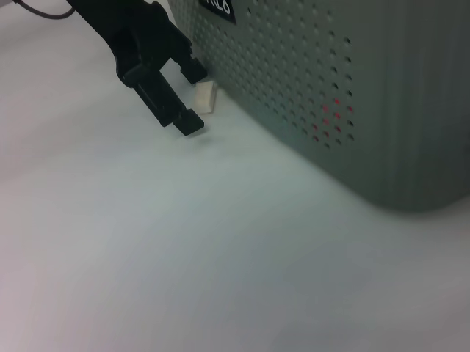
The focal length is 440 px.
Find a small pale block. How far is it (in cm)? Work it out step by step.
Position in the image: (206, 97)
Opposite edges: (194, 97), (216, 97)
Span in pixels = 216 - 194 = 22 px
Actual span ≈ 1.9 cm
Depth = focal length × actual span / span in pixels = 440 × 1.9 / 22 = 38.0 cm
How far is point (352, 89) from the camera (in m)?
0.224
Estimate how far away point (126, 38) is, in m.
0.313
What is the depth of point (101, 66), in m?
0.479
